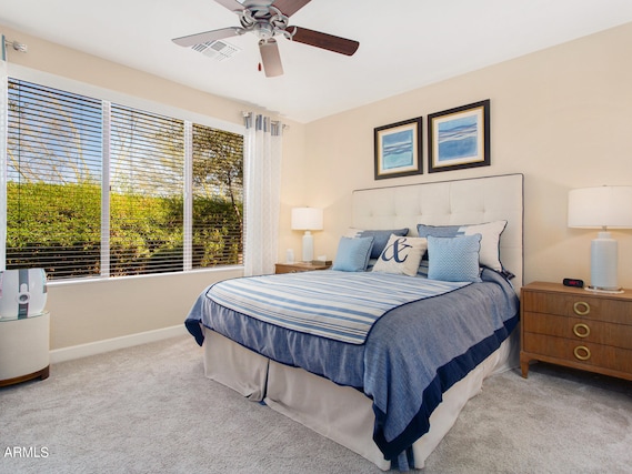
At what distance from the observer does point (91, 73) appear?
306 centimetres

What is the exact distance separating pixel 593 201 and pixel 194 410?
2878mm

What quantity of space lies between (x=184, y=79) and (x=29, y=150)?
150 cm

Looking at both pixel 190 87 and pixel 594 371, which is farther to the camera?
pixel 190 87

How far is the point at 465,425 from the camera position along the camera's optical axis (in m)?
1.84

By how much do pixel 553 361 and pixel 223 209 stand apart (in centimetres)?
344

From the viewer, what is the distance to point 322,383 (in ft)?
5.90

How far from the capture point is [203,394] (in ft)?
7.48

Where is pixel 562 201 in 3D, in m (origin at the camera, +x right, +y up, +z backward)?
(1.99, 0.29, -2.72)

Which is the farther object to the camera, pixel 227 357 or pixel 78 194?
pixel 78 194

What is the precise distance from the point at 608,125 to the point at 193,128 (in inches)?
149

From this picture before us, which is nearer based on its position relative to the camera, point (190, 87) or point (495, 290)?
point (495, 290)

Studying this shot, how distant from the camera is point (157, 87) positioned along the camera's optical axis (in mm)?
3463

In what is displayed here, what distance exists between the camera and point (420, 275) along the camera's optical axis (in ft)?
9.37

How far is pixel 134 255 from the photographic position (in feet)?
11.2

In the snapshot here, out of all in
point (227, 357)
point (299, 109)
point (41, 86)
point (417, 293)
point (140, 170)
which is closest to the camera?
point (417, 293)

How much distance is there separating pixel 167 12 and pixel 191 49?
47 centimetres

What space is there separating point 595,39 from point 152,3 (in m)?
3.25

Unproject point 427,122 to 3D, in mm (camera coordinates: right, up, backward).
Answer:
(1151, 1182, -3523)

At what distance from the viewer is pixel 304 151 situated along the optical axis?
15.9 feet

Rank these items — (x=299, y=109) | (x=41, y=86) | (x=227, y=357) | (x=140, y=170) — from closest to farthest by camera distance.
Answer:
(x=227, y=357) < (x=41, y=86) < (x=140, y=170) < (x=299, y=109)

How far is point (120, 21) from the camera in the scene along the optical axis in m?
2.58

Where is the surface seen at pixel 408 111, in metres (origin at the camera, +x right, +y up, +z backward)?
(1.00, 1.36, -3.69)
